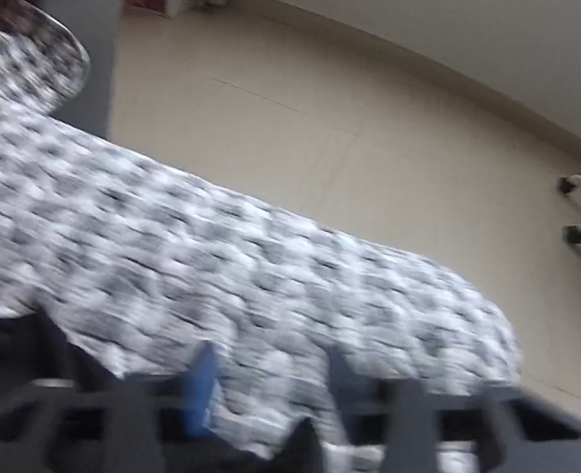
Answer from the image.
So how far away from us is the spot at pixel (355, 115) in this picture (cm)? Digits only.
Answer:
142.2
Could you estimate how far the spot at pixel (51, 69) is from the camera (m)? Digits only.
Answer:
0.511
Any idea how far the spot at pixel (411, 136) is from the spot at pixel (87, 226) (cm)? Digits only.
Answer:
131.4
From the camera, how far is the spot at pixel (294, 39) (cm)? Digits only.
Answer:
175.1
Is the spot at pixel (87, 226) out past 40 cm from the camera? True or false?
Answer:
False.
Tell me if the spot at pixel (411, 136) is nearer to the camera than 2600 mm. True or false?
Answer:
True.
